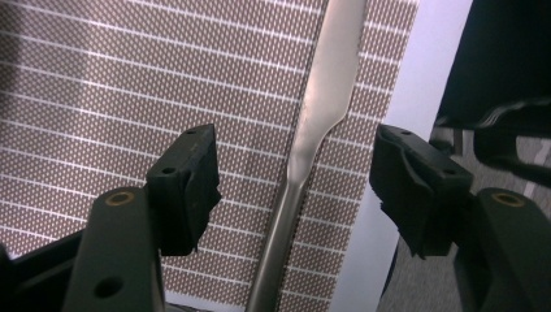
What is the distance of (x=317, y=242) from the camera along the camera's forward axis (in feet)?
0.435

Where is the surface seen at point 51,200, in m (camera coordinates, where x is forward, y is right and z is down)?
(0.130, -0.104, 0.021)

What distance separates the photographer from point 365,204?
0.423ft

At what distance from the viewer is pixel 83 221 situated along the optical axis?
0.432 feet

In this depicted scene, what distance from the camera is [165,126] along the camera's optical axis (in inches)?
4.91

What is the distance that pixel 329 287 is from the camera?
0.137 metres

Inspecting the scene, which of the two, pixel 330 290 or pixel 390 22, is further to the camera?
pixel 330 290

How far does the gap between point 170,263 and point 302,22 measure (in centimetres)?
12.6

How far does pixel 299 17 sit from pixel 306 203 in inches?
3.20

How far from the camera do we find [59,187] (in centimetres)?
12.9

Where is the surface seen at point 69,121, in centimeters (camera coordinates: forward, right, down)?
(12.4, -9.1, -1.5)

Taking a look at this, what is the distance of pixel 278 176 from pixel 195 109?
4.7cm

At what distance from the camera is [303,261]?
5.30 inches

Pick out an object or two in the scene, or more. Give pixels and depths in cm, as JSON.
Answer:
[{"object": "silver table knife", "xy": [306, 156], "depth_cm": 12.5}]

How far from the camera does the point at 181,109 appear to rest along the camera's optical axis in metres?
0.123

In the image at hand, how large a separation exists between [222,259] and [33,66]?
0.392 feet
